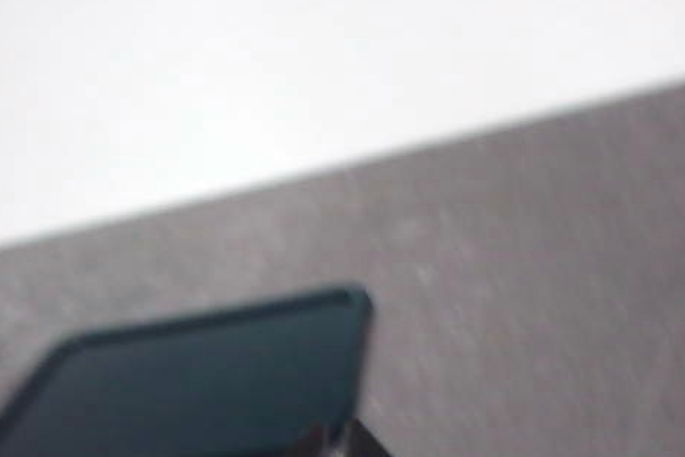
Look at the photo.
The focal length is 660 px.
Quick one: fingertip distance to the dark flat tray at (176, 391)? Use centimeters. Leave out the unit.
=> 33.3
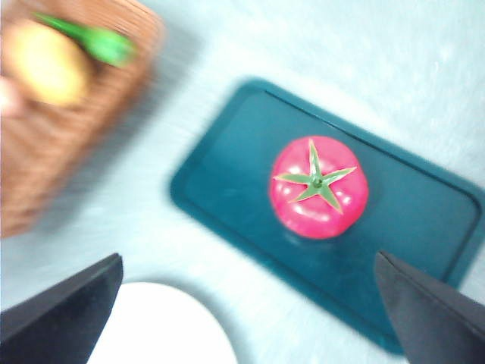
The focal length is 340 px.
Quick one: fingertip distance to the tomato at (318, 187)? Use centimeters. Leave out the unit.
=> 13.9
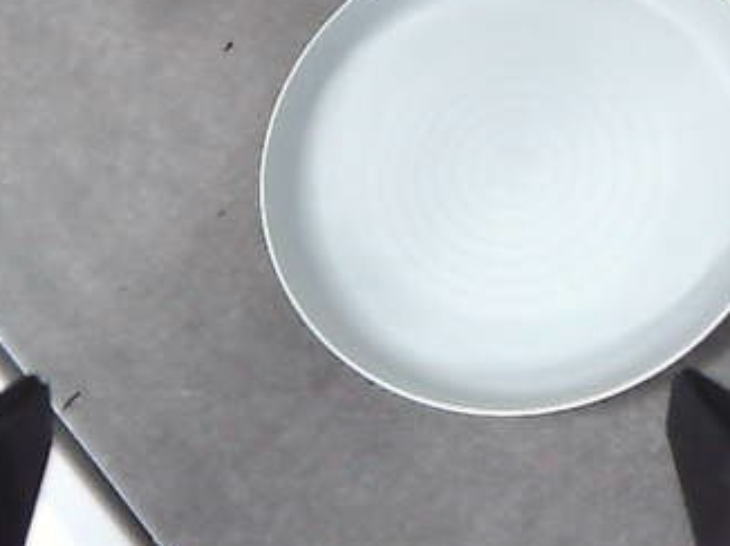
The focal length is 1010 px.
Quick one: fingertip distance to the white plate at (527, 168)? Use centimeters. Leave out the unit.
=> 25.0
